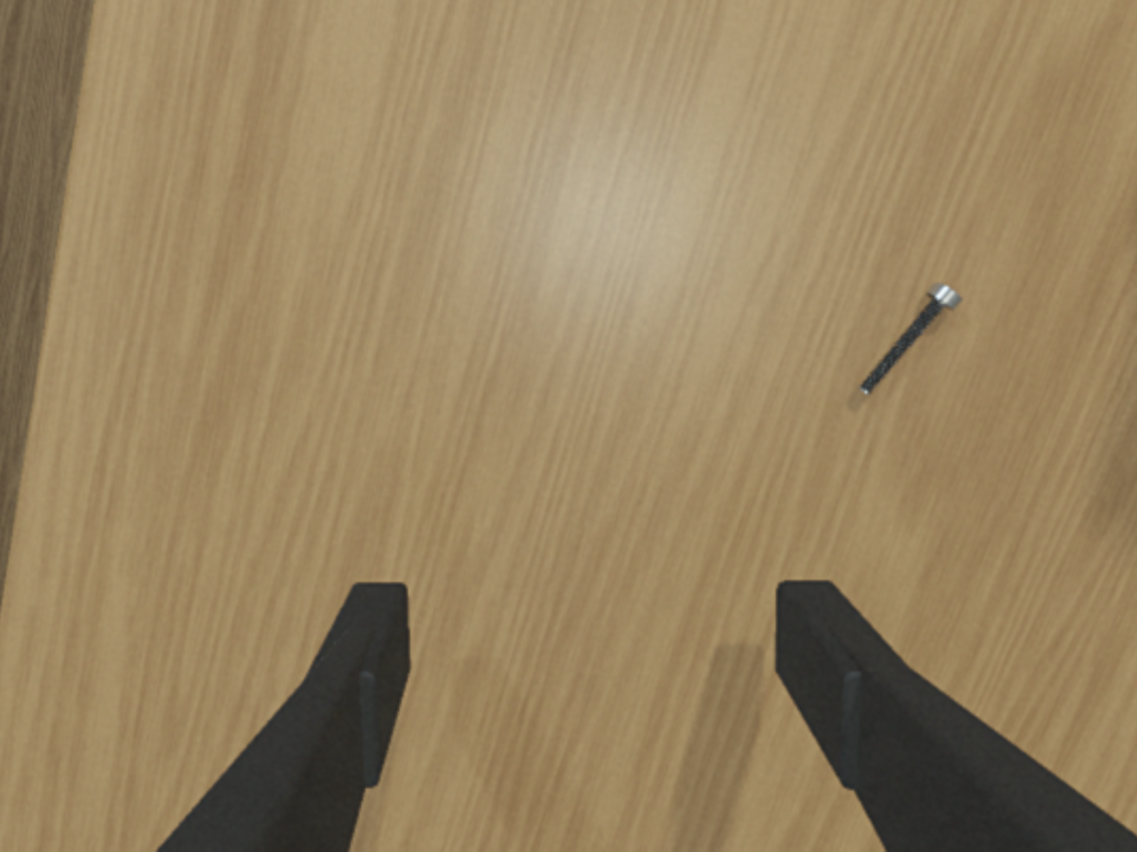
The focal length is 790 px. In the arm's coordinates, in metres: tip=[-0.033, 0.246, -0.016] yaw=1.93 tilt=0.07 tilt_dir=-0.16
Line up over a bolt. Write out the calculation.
Bolt: at (914, 330)
Going straight down, the gripper lands at: (585, 567)
Error right in the picture ≈ 0.060 m
Error up in the picture ≈ 0.049 m
Picture right, in the arm's axes = (cos(yaw), sin(yaw)) = (cos(1.93), sin(1.93)) = (-0.352, 0.936)
Picture up, in the arm's axes = (-sin(yaw), cos(yaw)) = (-0.936, -0.352)
Move = error right · picture right + error up · picture up = 0.060 · (-0.352, 0.936) + 0.049 · (-0.936, -0.352) = (-0.067, 0.039) m
Target = tip + move = (-0.033, 0.246) + (-0.067, 0.039) = (-0.100, 0.285) m
Distance to move = √((-0.067)² + 0.039²) = 0.078 m
Lined up already (within 0.02 m)? 0.078 ≥ 0.02, so no
